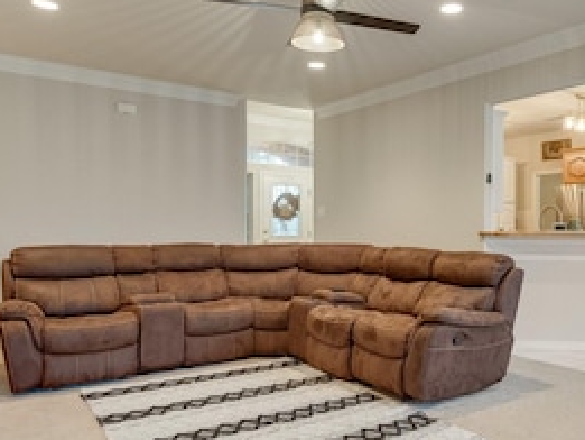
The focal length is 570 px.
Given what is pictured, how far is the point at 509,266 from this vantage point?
3.73 metres

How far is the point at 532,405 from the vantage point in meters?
3.28

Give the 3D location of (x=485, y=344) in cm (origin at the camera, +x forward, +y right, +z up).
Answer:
(352, 126, -81)

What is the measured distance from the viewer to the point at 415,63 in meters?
5.45

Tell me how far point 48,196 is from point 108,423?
3.27m

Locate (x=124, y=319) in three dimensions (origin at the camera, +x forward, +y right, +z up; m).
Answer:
(4.32, -1.13, -0.71)

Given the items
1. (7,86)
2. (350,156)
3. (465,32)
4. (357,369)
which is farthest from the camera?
(350,156)

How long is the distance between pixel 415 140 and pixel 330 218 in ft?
5.90

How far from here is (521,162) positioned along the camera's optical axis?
8.78 meters

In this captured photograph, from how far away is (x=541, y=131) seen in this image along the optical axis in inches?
327

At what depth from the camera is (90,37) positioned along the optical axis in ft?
16.8

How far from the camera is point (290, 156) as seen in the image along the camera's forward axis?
976 centimetres

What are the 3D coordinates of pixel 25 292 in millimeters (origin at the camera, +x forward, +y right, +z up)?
(4525, -1851, -531)

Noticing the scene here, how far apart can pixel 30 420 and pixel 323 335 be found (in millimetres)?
1813

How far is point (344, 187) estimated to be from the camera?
7093mm

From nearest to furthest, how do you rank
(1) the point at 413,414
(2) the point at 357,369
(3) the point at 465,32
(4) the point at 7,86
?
(1) the point at 413,414
(2) the point at 357,369
(3) the point at 465,32
(4) the point at 7,86

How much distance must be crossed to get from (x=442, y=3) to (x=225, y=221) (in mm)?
3781

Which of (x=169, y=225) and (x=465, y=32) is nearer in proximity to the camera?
(x=465, y=32)

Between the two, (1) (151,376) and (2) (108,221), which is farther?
(2) (108,221)

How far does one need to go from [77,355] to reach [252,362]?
121cm

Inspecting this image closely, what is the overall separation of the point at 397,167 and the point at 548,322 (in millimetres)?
2342

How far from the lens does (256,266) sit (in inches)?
209
